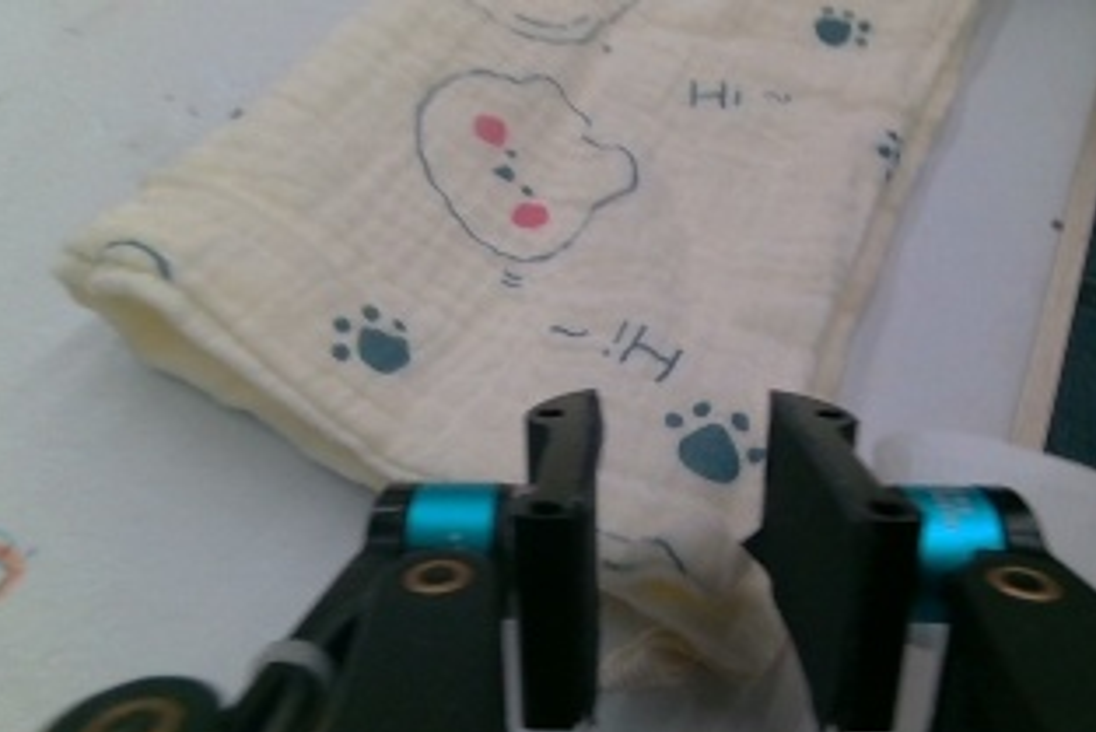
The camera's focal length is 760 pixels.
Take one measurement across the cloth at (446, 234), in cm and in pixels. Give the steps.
Actual size ≈ 14.0 cm
Opposite edges: (185, 154), (841, 357)
Size in the image = √((841 - 185)² + (357 - 154)²) = 687 px
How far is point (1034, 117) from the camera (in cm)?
20.5
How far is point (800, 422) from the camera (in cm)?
9.5
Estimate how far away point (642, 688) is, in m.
0.121
